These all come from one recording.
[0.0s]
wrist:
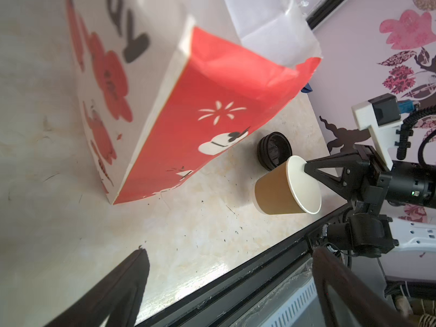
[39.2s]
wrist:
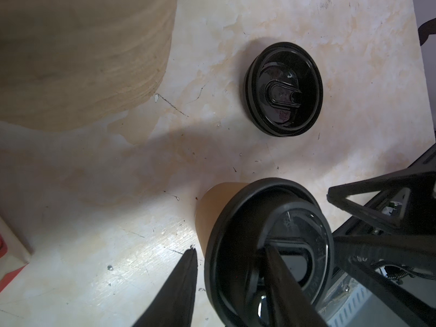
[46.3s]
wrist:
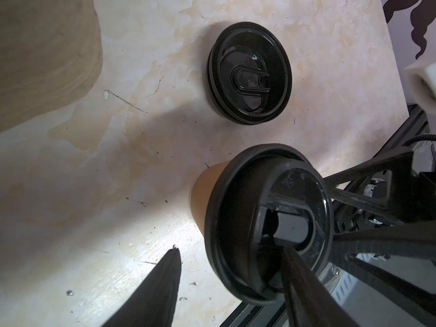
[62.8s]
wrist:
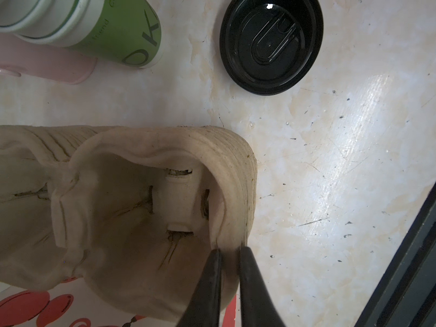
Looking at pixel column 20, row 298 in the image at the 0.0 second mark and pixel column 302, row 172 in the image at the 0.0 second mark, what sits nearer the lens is pixel column 20, row 298 in the image at the 0.0 second mark.
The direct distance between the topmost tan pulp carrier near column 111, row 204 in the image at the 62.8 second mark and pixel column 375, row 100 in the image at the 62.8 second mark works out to 25.0 centimetres.
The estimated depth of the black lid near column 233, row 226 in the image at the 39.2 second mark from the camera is 10.4 centimetres.
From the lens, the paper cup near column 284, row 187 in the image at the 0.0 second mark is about 27.2 centimetres away.
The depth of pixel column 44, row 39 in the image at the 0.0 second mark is 27.5 centimetres.
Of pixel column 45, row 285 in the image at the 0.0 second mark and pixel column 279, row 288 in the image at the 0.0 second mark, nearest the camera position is pixel column 45, row 285 in the image at the 0.0 second mark.
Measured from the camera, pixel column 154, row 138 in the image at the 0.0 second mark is 10.3 centimetres away.
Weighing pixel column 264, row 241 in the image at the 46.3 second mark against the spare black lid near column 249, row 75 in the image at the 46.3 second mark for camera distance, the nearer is pixel column 264, row 241 in the image at the 46.3 second mark.
